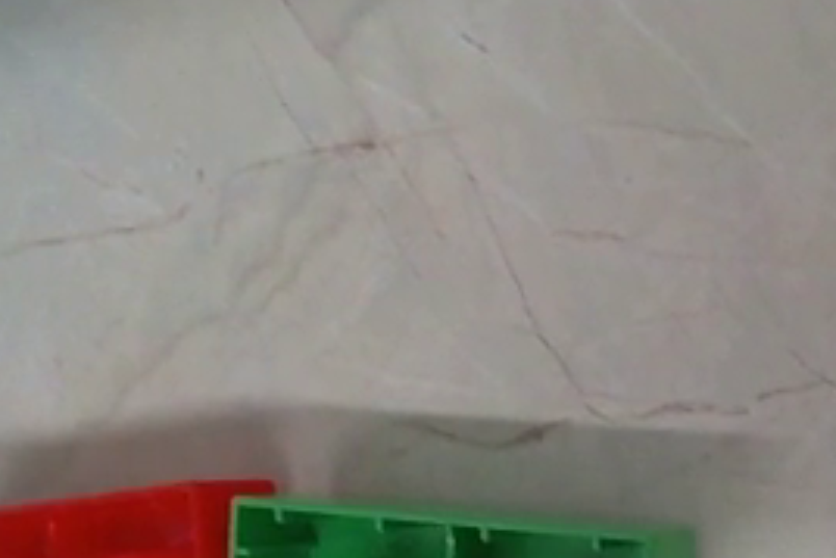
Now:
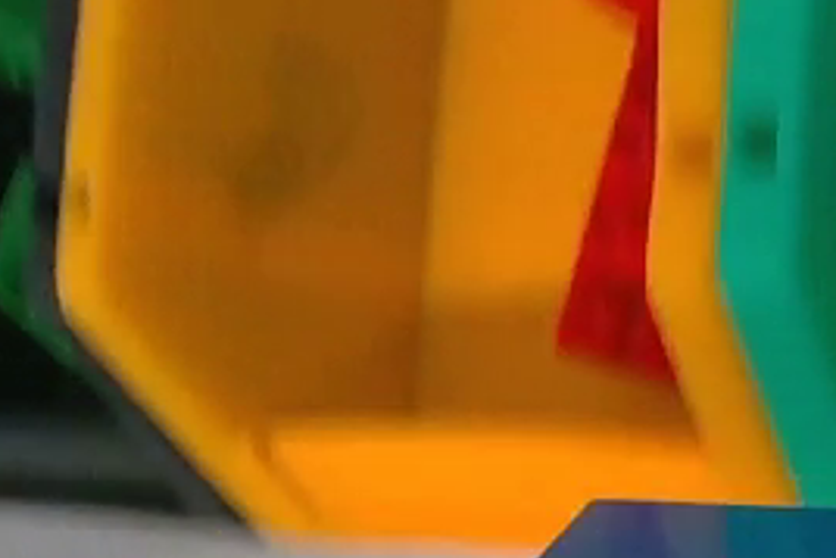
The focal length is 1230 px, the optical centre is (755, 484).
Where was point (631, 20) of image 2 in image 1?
out of view
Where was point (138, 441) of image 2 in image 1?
out of view
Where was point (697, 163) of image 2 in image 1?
out of view
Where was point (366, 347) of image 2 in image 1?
out of view
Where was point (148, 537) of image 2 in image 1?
out of view
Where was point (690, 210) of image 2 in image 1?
out of view
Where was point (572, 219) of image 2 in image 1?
out of view
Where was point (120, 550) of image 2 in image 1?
out of view
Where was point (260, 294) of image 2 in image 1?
out of view
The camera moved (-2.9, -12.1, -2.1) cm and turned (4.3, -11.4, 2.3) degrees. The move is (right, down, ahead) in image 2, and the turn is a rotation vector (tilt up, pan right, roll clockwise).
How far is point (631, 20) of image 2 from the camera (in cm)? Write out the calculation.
In image 1: out of view, so can't triangulate
Depth ~ 24.4 cm
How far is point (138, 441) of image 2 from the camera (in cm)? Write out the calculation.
In image 1: out of view, so can't triangulate
Depth ~ 23.1 cm
